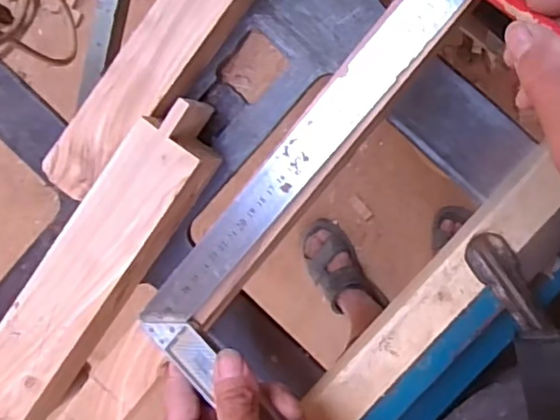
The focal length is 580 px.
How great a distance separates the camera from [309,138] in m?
0.36

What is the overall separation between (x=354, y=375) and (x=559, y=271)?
0.565 feet

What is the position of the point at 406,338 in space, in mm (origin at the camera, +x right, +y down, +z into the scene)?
(93, 93, 426)

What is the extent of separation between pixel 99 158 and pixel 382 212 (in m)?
0.88

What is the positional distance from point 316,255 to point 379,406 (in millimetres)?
831

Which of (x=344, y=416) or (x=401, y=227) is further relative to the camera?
(x=401, y=227)

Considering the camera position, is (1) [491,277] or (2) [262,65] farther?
(2) [262,65]

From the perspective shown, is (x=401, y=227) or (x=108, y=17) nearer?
(x=108, y=17)

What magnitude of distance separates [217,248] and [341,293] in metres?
0.86

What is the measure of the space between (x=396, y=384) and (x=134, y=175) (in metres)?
0.25

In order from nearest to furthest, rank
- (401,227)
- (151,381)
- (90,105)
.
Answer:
(151,381)
(90,105)
(401,227)

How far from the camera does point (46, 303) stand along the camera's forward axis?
480 millimetres

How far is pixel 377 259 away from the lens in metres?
1.29

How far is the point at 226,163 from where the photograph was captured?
496mm

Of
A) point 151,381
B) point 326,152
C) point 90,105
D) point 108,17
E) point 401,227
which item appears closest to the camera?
point 326,152

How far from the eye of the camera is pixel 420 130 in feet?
1.49

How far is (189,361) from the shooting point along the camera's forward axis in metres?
0.41

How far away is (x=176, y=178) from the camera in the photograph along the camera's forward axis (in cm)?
44.3

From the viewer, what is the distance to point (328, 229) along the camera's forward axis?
49.61 inches

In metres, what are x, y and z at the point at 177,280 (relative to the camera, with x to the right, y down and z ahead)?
(-0.067, 0.046, 0.402)

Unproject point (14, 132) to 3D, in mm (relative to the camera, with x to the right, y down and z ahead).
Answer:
(-233, -71, 535)

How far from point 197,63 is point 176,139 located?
6.8 centimetres

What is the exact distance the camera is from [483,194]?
17.58 inches
